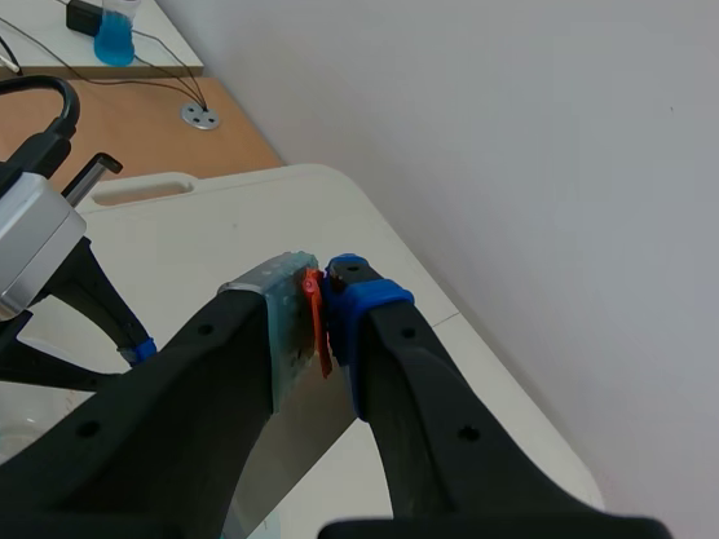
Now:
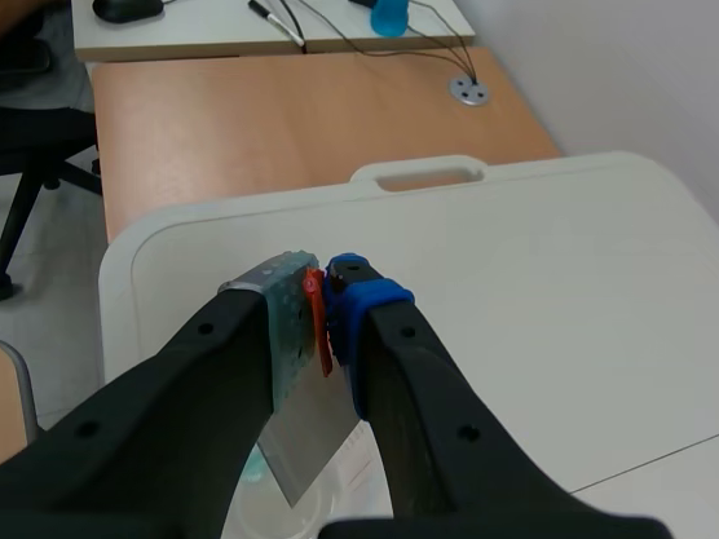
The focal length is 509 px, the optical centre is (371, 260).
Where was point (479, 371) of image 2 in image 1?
hidden
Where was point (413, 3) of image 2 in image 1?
[137, 34]
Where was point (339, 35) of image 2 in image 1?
[60, 62]
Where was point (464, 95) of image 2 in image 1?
[196, 120]
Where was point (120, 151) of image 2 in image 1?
out of view
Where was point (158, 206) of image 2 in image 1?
out of view
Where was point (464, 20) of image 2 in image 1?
[192, 51]
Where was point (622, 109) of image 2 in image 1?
[325, 130]
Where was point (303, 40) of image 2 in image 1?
[17, 66]
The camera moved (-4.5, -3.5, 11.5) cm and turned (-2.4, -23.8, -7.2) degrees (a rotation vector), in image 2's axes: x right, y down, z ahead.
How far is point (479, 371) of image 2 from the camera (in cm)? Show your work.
Match in image 1: hidden, so can't triangulate
Depth by eye: about 35.7 cm
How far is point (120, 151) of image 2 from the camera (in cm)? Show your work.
Match in image 1: out of view, so can't triangulate
Depth by eye: about 65.5 cm
